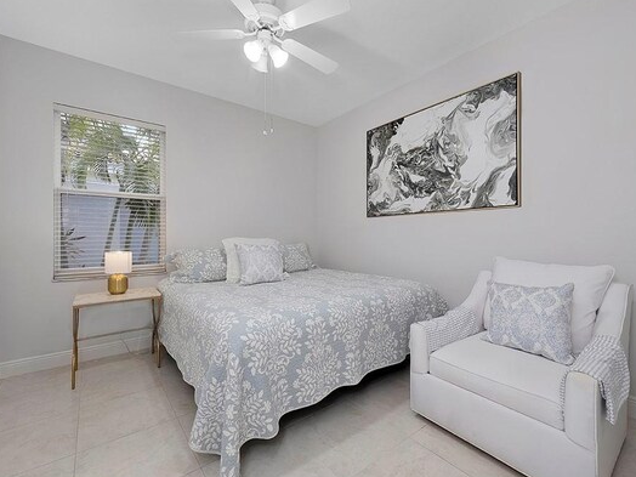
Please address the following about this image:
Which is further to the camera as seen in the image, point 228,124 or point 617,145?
point 228,124

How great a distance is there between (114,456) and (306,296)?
1338mm

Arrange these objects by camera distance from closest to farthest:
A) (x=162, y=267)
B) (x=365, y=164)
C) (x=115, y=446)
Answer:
(x=115, y=446), (x=162, y=267), (x=365, y=164)

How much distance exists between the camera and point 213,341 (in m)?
1.48

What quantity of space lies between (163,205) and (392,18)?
2582 millimetres

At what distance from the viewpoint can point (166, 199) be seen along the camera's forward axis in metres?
2.95

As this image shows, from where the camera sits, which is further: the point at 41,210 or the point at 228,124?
the point at 228,124

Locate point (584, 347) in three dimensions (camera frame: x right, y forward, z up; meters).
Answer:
(1.40, 1.64, -0.58)

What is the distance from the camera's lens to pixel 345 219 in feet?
12.6

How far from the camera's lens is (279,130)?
3857 mm

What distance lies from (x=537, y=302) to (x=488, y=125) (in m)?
1.52

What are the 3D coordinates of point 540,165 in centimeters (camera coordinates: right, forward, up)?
(162, 227, 53)

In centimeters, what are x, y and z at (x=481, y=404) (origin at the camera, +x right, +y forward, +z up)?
(83, 156, -85)

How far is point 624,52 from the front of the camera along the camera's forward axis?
6.43 ft

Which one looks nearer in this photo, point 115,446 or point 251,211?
point 115,446

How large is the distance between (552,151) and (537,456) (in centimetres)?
194

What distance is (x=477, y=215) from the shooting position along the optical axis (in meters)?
2.61

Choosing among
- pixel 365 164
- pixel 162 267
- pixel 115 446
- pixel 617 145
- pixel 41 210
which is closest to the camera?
pixel 115 446

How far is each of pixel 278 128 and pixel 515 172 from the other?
106 inches

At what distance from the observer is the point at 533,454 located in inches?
54.6

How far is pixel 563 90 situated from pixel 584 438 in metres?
2.16

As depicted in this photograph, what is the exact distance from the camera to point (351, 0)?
6.59 feet

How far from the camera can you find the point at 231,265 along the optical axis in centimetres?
275
